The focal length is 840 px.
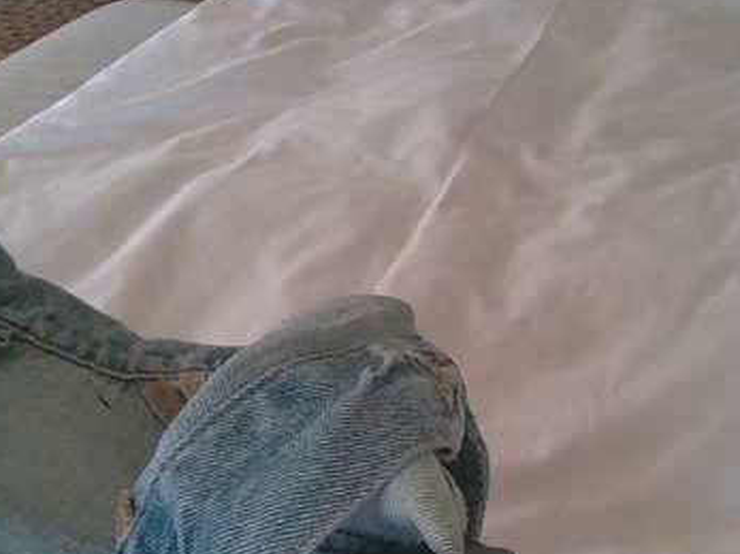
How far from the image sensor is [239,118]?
855mm

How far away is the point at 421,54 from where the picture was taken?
97.1 cm

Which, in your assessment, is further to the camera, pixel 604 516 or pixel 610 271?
pixel 610 271

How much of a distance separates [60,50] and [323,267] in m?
1.003

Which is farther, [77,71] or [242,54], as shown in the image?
[77,71]

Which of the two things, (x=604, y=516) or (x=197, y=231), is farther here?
(x=197, y=231)

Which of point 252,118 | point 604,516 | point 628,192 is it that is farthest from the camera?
point 252,118

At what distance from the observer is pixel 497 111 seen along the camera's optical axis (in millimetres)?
845

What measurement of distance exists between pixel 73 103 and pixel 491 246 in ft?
1.543

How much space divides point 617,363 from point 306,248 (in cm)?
25.4

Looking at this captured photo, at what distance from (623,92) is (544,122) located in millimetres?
128

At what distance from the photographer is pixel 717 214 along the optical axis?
70.9cm

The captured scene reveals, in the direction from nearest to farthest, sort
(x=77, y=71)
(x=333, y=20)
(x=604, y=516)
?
1. (x=604, y=516)
2. (x=333, y=20)
3. (x=77, y=71)

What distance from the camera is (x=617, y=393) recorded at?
53.5 centimetres

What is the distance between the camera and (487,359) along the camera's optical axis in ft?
1.843

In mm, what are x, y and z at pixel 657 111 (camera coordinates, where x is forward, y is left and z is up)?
(871, -298, 170)

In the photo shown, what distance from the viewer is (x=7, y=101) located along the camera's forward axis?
4.275 feet

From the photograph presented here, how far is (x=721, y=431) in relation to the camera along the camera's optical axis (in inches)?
20.03

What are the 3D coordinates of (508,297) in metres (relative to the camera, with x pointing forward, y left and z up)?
(0.612, -0.102, -0.015)

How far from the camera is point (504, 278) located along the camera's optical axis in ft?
2.075

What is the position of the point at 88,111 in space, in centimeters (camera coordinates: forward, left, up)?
(86.0, 27.8, 16.1)

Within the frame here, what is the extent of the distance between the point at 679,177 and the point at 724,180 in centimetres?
4.3

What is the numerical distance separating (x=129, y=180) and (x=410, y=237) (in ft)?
0.854
